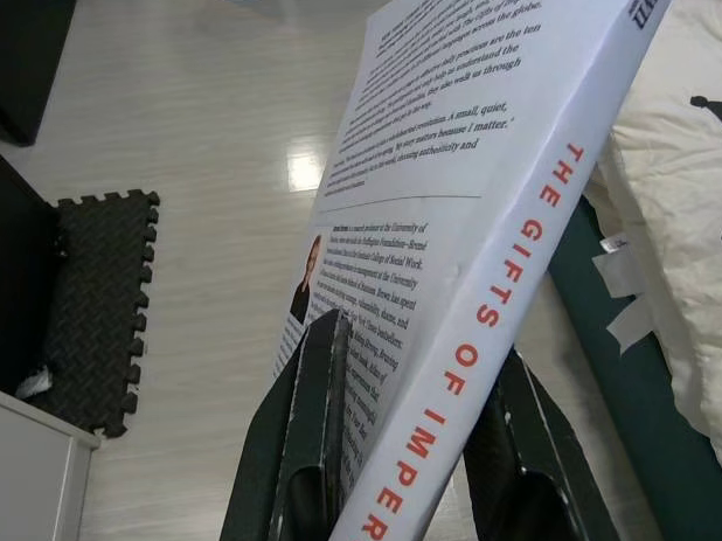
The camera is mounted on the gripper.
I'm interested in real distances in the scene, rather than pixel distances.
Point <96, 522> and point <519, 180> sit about 929 millimetres from each other.
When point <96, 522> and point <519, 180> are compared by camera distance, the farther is point <96, 522>.
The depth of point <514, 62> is 98 millimetres.
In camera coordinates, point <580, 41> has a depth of 78 millimetres.
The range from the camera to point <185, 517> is 770 millimetres.
